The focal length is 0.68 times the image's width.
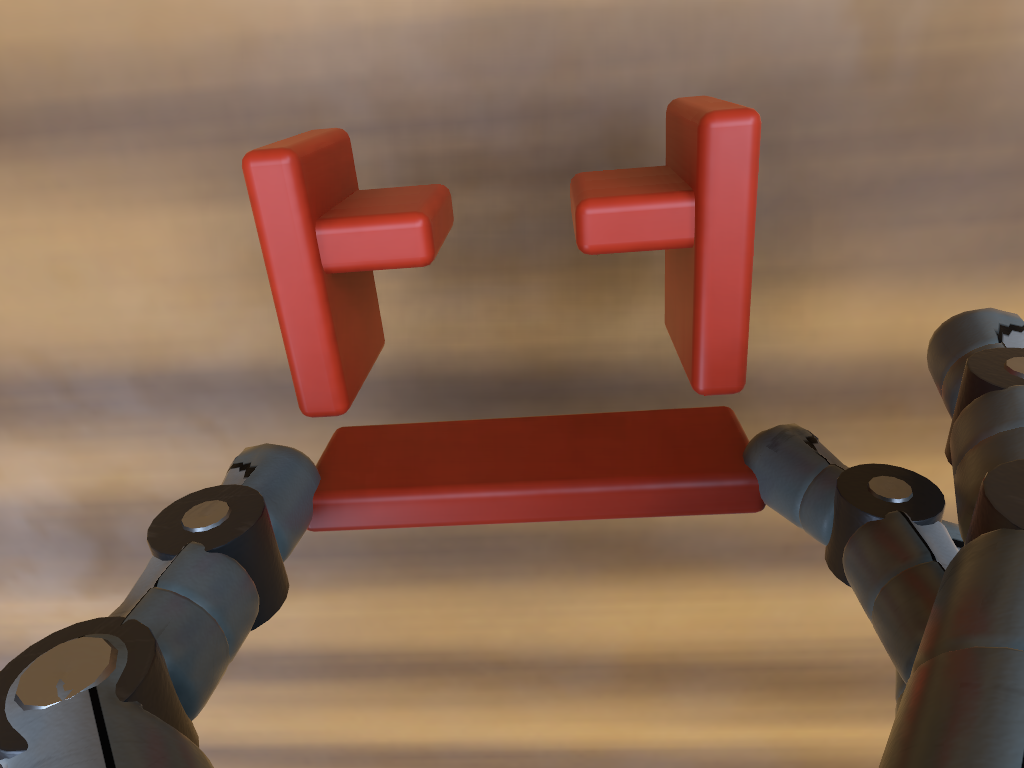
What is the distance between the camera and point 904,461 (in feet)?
0.574

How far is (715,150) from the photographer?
89 millimetres

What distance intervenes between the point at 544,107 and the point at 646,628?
5.72 inches

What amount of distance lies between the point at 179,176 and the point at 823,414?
0.155 meters

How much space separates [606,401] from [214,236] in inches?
3.81

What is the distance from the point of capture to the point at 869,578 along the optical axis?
0.294 ft

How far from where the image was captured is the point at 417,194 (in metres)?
0.110

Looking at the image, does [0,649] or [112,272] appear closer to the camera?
[112,272]

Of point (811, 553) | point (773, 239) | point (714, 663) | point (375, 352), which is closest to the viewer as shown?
point (375, 352)

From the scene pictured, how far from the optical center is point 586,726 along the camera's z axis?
227 millimetres

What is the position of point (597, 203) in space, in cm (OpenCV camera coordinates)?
(1.2, -2.4, 9.5)

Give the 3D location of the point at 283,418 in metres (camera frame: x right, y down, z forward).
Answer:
(-0.057, 0.009, 0.177)

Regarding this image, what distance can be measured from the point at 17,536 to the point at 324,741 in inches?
4.50

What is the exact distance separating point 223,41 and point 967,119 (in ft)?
0.477

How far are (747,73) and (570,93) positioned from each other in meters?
0.034

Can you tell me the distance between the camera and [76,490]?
0.191 metres

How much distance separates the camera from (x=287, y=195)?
94mm

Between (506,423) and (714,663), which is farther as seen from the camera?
(714,663)

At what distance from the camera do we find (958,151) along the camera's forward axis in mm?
140

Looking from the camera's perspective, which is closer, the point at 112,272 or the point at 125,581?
the point at 112,272

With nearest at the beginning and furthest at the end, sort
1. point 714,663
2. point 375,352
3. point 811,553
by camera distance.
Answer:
point 375,352 < point 811,553 < point 714,663

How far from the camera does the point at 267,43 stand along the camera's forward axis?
0.449 feet

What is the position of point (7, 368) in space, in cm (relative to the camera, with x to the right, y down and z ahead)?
(-12.4, -0.4, 17.4)
